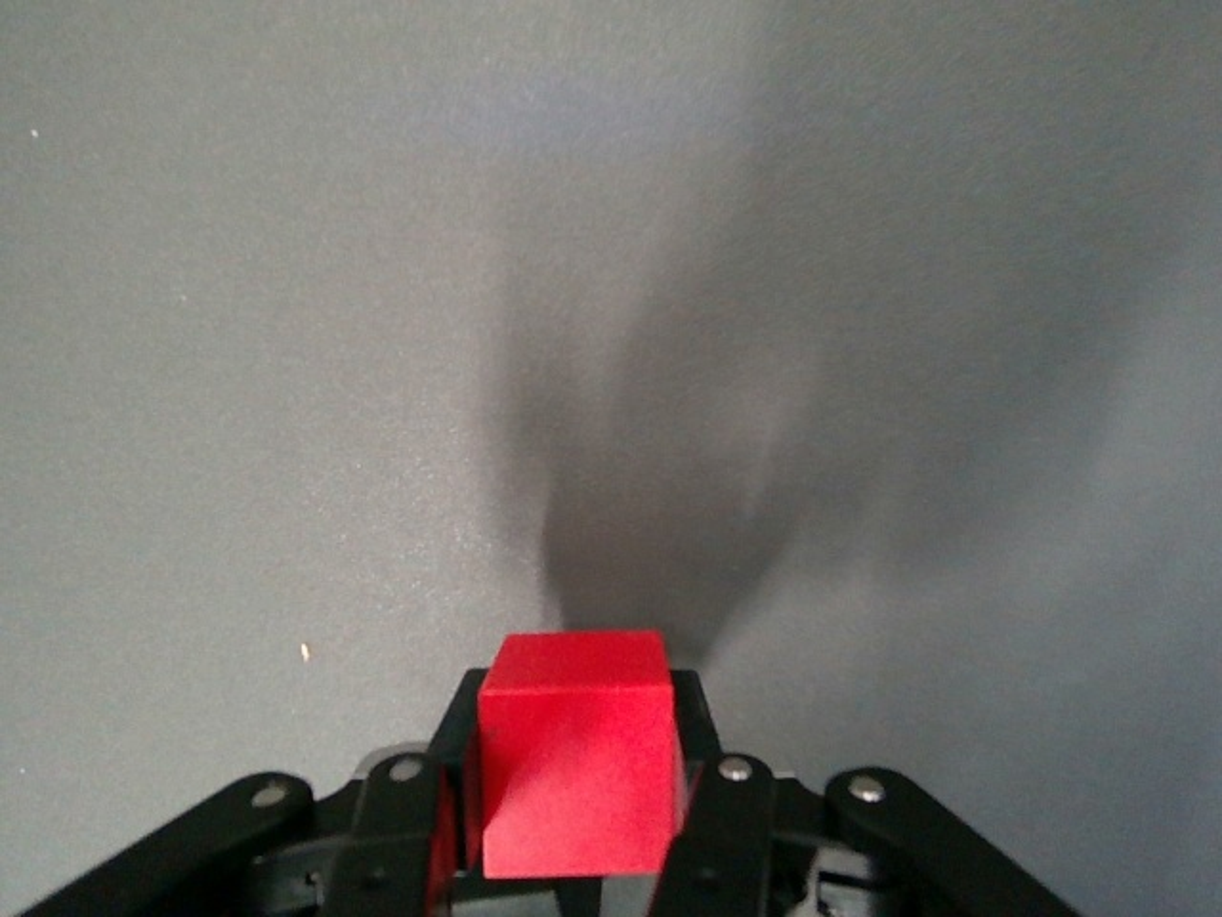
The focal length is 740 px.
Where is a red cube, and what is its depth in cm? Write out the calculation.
Location: (579, 740)
Edge pixels: (575, 632), (584, 875)
Span in pixels = sqrt((584 - 575)^2 + (875 - 632)^2) = 243 px
Physical span ≈ 4.4 cm
Depth = focal length * physical span / span in pixels = 740 * 4.4 / 243 = 13.4 cm
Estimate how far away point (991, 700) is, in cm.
17.8
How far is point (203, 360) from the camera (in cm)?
16.5
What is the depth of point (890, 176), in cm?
14.8
